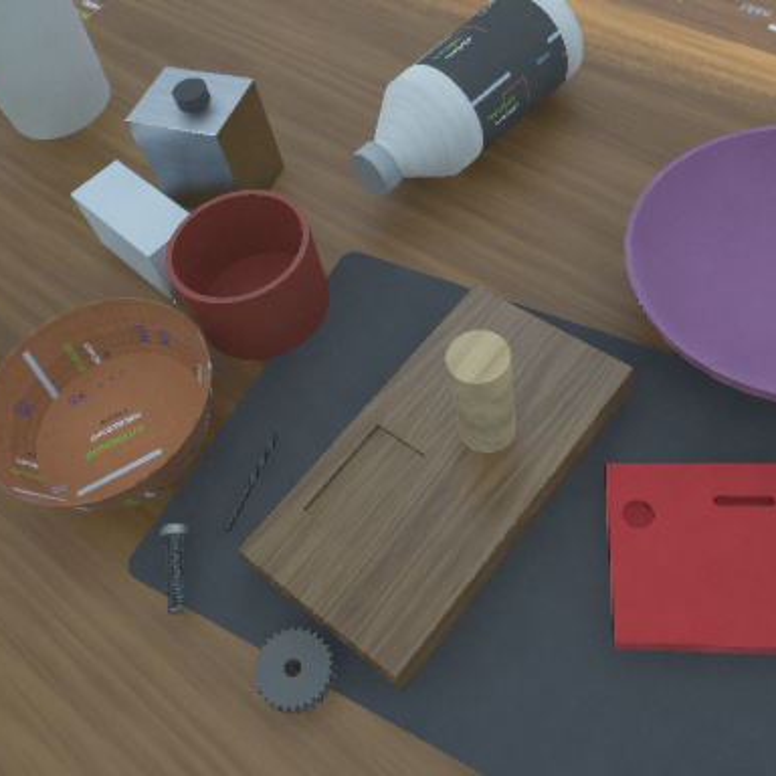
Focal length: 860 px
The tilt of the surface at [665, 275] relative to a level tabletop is 38°.
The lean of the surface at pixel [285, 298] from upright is 1°.
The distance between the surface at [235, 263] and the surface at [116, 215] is 0.07 m.
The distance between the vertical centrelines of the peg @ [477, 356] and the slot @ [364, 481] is 0.06 m.
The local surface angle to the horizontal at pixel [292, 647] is 1°.
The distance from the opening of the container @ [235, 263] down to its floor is 0.05 m.
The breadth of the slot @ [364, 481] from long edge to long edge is 0.03 m.
